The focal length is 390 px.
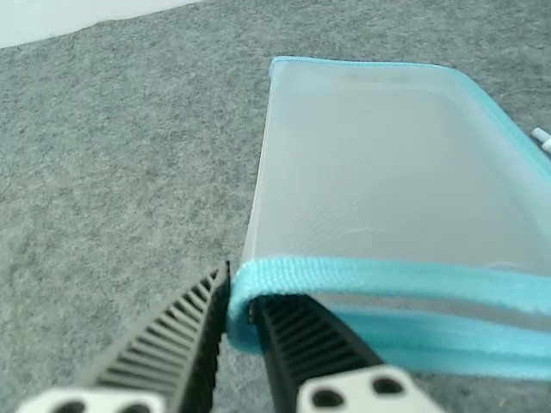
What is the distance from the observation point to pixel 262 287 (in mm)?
105

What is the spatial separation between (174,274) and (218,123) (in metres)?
0.098

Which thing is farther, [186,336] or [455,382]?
[455,382]

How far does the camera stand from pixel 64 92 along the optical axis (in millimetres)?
283

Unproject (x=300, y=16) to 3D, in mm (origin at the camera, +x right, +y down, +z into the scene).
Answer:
(20, -141, 293)

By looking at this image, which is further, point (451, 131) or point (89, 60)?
point (89, 60)

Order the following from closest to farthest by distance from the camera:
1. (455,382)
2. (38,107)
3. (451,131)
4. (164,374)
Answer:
(164,374), (455,382), (451,131), (38,107)

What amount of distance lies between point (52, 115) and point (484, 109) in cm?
27.8

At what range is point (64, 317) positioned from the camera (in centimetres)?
19.5

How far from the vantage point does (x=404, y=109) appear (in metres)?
0.227

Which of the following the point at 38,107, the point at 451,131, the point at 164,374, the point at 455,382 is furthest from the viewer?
the point at 38,107

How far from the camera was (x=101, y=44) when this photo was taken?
0.305 metres

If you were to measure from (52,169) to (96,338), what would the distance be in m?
0.117

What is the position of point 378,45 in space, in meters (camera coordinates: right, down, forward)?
(0.072, -0.109, 0.268)

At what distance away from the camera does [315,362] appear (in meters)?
0.083

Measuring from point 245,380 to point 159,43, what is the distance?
0.804ft

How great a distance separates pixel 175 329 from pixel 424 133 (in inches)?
6.99

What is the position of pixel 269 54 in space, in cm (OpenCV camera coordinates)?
(-0.3, -10.4, 27.1)

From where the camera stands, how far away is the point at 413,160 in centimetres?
20.7

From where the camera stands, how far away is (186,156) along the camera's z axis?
0.765 feet

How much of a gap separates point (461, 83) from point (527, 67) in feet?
0.146

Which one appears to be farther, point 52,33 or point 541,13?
point 52,33

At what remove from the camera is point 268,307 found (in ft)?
0.337
